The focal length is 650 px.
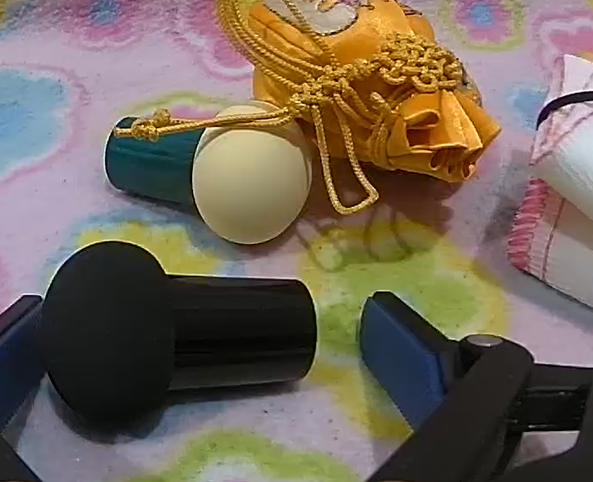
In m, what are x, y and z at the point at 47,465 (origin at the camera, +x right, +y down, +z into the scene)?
(-0.048, 0.047, 0.118)

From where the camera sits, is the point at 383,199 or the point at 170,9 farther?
the point at 170,9

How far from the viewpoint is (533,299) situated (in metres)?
0.17

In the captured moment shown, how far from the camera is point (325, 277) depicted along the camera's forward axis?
0.17 meters

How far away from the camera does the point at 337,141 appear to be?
161 millimetres

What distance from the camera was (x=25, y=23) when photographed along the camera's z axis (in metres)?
0.23

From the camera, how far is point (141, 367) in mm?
114

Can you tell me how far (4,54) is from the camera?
22.0 cm

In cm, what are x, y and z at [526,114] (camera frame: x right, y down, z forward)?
(8.9, -4.5, 23.2)

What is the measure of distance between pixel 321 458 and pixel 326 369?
0.077ft

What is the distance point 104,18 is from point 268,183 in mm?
129

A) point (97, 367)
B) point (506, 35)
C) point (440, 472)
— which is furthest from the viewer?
point (506, 35)

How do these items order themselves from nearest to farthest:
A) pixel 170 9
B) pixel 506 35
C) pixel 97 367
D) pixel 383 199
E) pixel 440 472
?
pixel 440 472 → pixel 97 367 → pixel 383 199 → pixel 170 9 → pixel 506 35

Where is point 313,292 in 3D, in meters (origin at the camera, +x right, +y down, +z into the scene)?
(0.005, 0.013, 0.166)

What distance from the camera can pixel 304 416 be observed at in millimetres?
137

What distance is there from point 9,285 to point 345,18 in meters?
0.11

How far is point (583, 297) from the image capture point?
0.524 ft

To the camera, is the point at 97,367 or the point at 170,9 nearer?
the point at 97,367

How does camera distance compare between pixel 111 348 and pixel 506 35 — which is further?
pixel 506 35

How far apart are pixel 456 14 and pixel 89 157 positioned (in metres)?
0.18

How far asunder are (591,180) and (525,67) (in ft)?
0.44

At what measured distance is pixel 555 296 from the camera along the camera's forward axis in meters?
0.17

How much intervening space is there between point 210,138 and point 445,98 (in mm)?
59
